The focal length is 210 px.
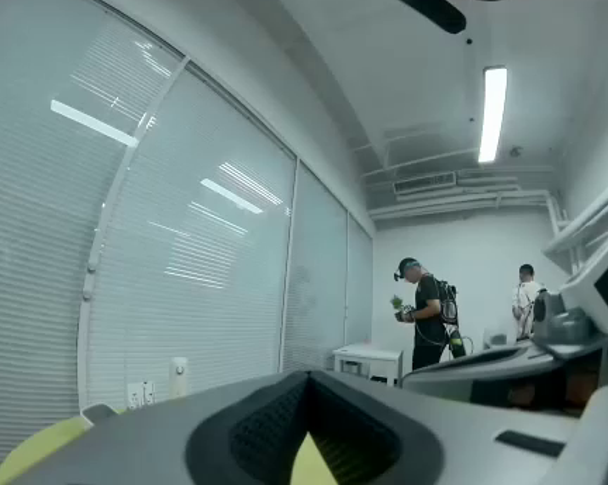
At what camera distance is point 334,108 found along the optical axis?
2.194 m

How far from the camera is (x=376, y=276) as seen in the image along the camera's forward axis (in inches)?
121.37

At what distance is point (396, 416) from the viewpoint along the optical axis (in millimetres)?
54

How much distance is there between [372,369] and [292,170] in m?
2.863

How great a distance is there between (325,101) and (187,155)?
6.090 feet

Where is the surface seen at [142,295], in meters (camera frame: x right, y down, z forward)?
(-0.571, 0.175, 0.629)

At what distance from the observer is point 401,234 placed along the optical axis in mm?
3175

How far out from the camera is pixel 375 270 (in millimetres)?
3127

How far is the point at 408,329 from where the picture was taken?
2.638m

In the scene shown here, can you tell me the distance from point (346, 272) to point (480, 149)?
191.6cm

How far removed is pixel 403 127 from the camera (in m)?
2.225

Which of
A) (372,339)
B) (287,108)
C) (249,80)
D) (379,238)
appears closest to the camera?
(249,80)

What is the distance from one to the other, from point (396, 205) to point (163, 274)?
290.3cm

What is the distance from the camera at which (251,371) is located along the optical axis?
1002 mm

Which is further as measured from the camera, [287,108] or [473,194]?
[473,194]

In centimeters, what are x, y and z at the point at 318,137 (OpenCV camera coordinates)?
(13.8, -100.4, 194.0)

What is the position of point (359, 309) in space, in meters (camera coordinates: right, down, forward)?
(0.679, 0.813, 2.441)

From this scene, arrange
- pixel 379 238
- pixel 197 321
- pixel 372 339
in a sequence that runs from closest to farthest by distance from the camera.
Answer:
pixel 197 321 < pixel 372 339 < pixel 379 238

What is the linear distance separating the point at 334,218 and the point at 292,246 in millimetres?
788

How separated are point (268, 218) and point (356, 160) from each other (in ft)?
6.875

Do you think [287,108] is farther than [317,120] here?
No

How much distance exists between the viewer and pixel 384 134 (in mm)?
2348

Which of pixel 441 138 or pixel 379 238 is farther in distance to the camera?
pixel 379 238
